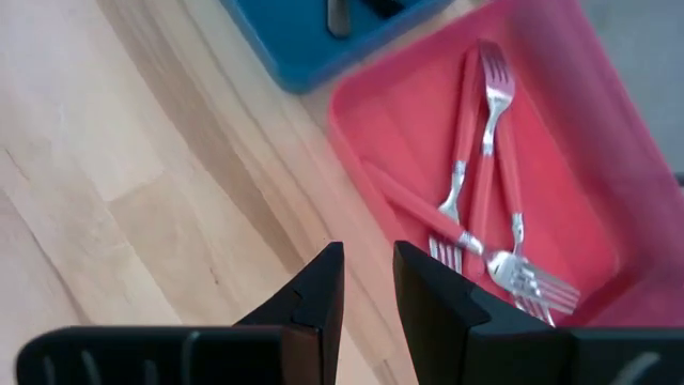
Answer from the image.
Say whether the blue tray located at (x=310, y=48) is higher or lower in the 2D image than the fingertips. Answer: Higher.
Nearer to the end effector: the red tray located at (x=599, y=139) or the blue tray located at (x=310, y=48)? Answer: The blue tray.
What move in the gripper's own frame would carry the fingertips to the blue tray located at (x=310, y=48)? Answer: Left: 3.4 cm, up: 6.7 cm, forward: 19.1 cm.
